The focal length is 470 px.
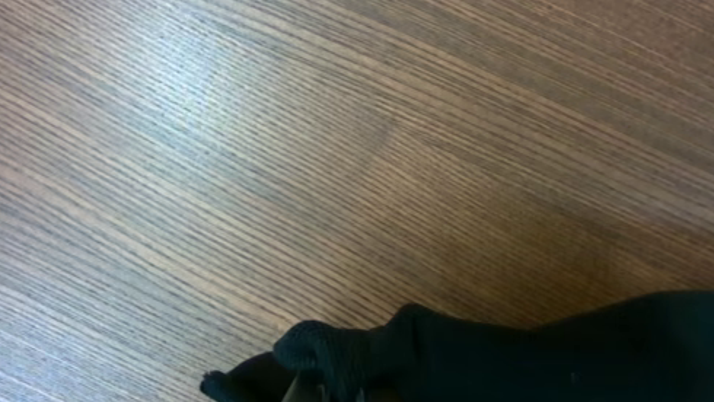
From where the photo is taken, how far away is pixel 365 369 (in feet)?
0.271

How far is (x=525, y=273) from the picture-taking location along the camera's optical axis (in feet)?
0.609

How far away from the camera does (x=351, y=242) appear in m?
0.185

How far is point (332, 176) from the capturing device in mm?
184

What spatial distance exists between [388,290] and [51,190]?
0.452 feet

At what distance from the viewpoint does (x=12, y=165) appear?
182 millimetres

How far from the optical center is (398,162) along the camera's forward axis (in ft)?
0.605

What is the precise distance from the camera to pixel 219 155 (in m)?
0.183

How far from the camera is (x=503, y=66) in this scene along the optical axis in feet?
0.606

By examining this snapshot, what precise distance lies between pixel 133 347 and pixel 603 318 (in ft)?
0.606

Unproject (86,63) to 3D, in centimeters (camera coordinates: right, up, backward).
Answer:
(-10.5, 5.4, -18.2)

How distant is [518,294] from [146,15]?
0.595 feet

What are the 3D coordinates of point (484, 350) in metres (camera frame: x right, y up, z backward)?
(0.046, -0.054, -0.170)

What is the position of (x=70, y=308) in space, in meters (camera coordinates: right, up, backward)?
(-0.113, -0.042, -0.183)

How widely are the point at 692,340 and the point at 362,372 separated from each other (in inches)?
6.34

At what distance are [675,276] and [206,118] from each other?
0.638 ft

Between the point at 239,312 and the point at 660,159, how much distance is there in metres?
0.176

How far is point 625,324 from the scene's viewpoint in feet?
0.592
